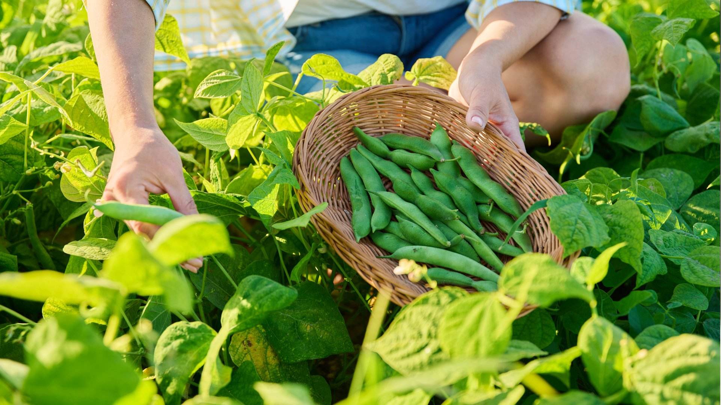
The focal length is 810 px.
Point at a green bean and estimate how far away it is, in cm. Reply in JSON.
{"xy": [445, 260], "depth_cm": 84.6}
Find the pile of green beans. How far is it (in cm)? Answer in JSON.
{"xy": [431, 206], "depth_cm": 91.6}
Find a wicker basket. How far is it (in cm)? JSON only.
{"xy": [420, 123], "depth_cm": 102.7}
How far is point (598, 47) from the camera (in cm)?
116.0
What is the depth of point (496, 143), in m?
0.961
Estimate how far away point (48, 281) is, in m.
0.595
